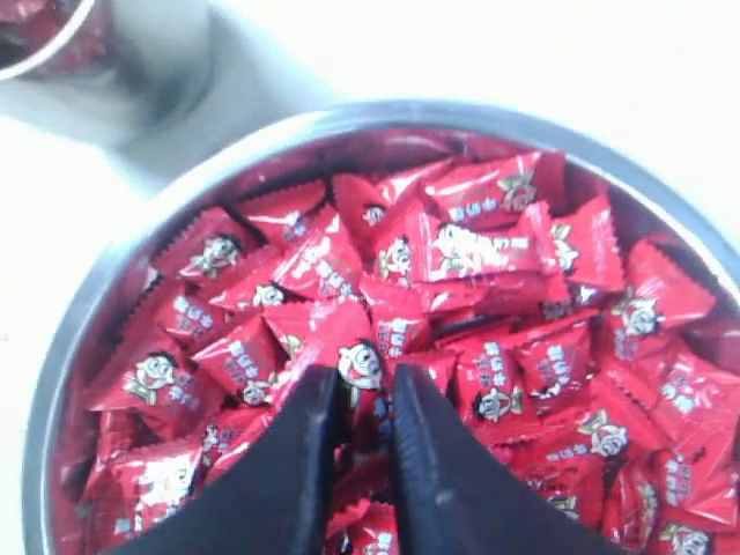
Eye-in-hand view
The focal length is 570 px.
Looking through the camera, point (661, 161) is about 19.6 centimetres away.
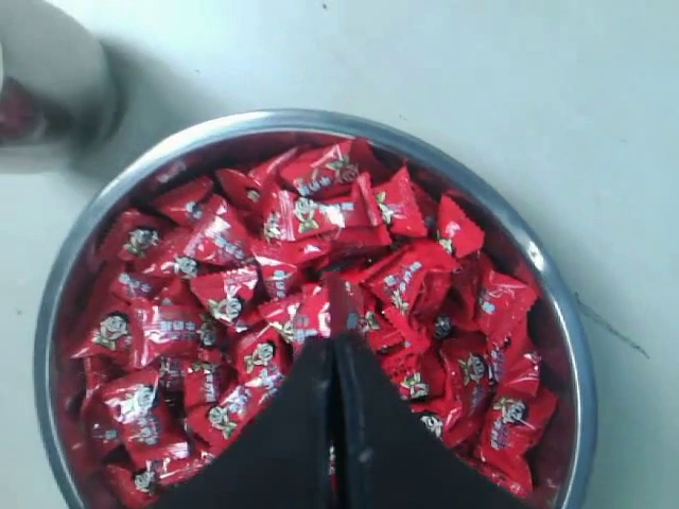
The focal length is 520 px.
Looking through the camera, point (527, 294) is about 20.0 centimetres away.
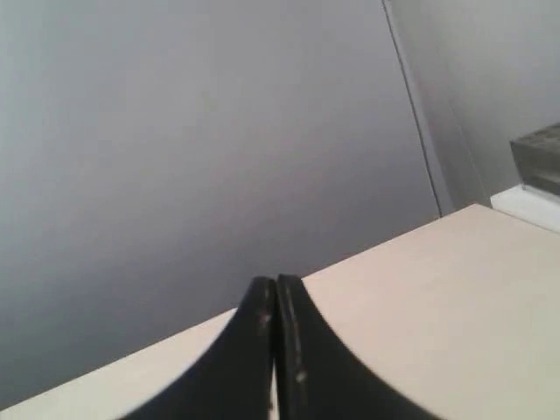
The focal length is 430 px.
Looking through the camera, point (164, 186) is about 84.5 centimetres away.
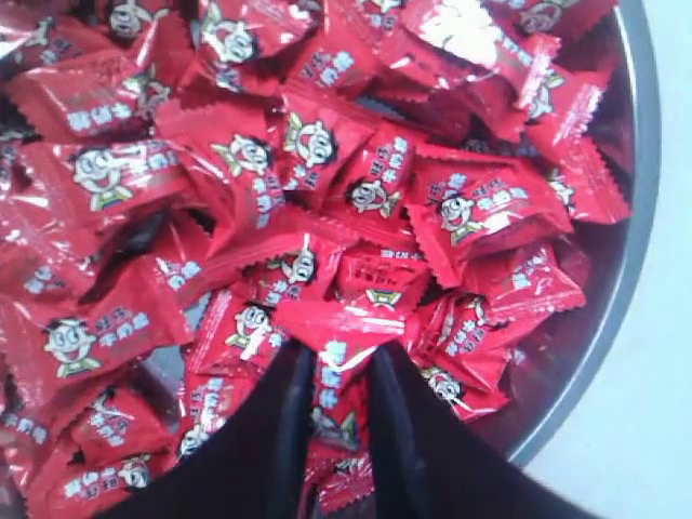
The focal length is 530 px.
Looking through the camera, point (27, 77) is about 12.7 centimetres away.
